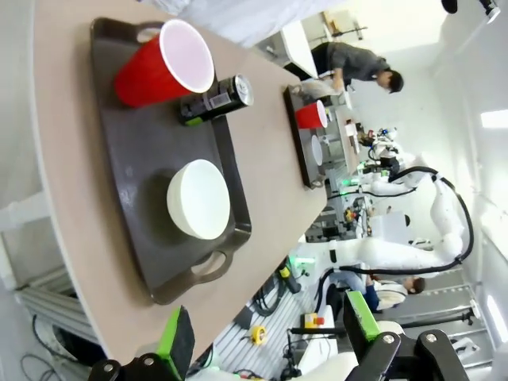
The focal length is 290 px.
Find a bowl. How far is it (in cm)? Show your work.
Pixel: (198, 198)
Edge pixels: (198, 159), (198, 238)
Apparent size = 238 - 159 = 79 px
True size: about 10.7 cm
Distance from the camera = focal length * true size / apparent size = 290 * 10.7 / 79 = 39.3 cm
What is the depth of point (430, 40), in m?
3.196
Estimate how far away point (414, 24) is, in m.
3.161
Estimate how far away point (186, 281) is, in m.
0.391
